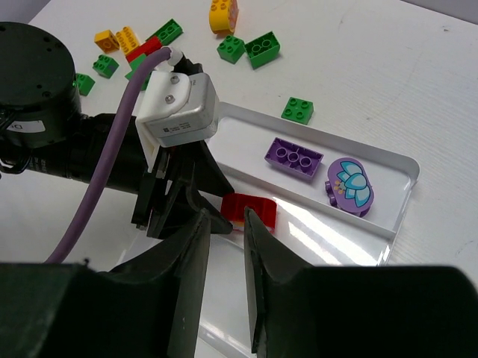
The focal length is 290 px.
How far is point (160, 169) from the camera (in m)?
0.222
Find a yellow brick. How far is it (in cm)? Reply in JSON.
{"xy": [222, 22], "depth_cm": 45.4}
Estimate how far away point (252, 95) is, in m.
0.428
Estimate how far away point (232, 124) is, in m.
0.417
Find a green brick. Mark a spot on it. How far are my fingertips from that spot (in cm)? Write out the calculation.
Where the fingertips would meet: at (226, 215), depth ≈ 14.9 cm
Green brick: at (263, 50), depth ≈ 43.3 cm
Ahead = object depth - fingertip depth = 43.3 - 14.9 = 28.4 cm
Right of the fingertips ≈ 4.2 cm
Down from the fingertips ≈ -21.4 cm
Distance = √(ahead² + right² + down²) = √(28.4² + 4.2² + (-21.4)²) = 35.8 cm
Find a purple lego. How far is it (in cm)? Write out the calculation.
Pixel: (286, 156)
Edge pixels: (268, 149), (316, 168)
Size in the image = √((316 - 268)² + (168 - 149)²) = 52 px
Physical size ≈ 6.3 cm
Distance = focal length × physical size / size in the image = 290 × 6.3 / 52 = 35.1 cm
